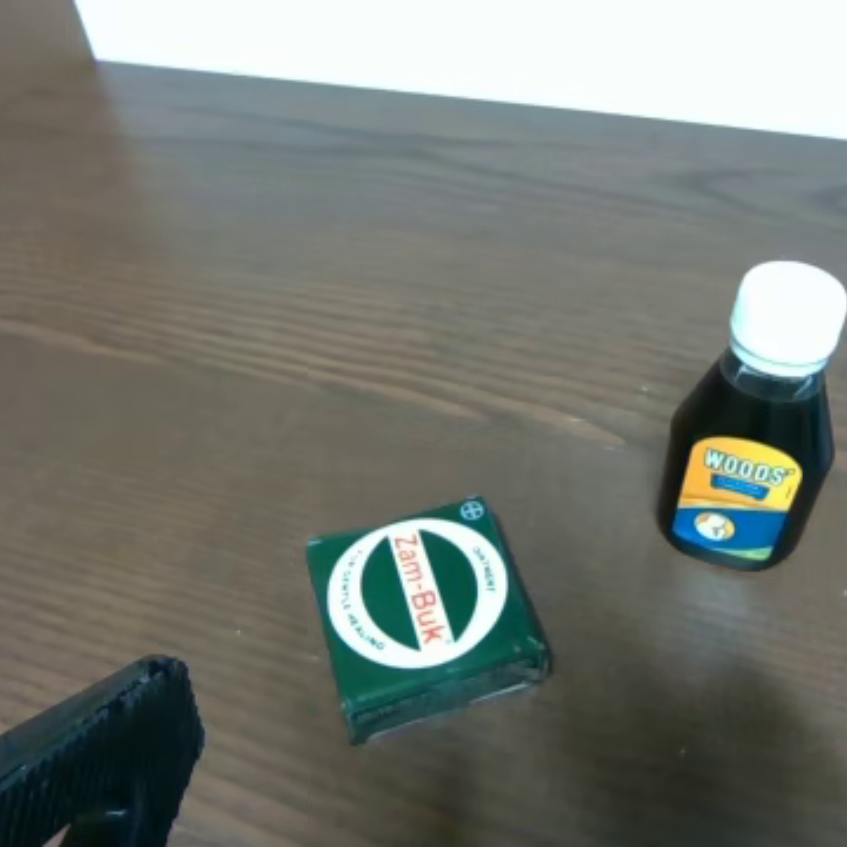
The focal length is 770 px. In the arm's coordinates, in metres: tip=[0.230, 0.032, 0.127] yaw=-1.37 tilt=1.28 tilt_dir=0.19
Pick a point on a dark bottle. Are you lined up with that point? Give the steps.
Dark bottle: at (751, 424)
Where the gripper would land if lowered vertically: below the picture
Offset right in the picture ≈ 0.068 m
Offset up in the picture ≈ 0.127 m
Picture right, in the arm's axes = (cos(yaw), sin(yaw)) = (cos(-1.37), sin(-1.37)) = (0.199, -0.980)
Picture up, in the arm's axes = (-sin(yaw), cos(yaw)) = (0.980, 0.199)
Move = offset right × picture right + offset up × picture up = 0.068 × (0.199, -0.980) + 0.127 × (0.980, 0.199) = (0.138, -0.041) m
New position = tip + move = (0.230, 0.032) + (0.138, -0.041) = (0.368, -0.009) m
Distance to move = √(0.138² + (-0.041)²) = 0.144 m
Lined up (within 0.02 m)? 0.144 ≥ 0.02, so no
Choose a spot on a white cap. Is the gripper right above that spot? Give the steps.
White cap: at (794, 297)
Where the gripper would land if lowered vertically: below the picture
Offset right in the picture ≈ 0.072 m
Offset up in the picture ≈ 0.135 m
Picture right, in the arm's axes = (cos(yaw), sin(yaw)) = (cos(-1.37), sin(-1.37)) = (0.199, -0.980)
Picture up, in the arm's axes = (-sin(yaw), cos(yaw)) = (0.980, 0.199)
Move = offset right × picture right + offset up × picture up = 0.072 × (0.199, -0.980) + 0.135 × (0.980, 0.199) = (0.147, -0.044) m
New position = tip + move = (0.230, 0.032) + (0.147, -0.044) = (0.377, -0.012) m
Distance to move = √(0.147² + (-0.044)²) = 0.153 m
Lined up (within 0.02 m)? 0.153 ≥ 0.02, so no
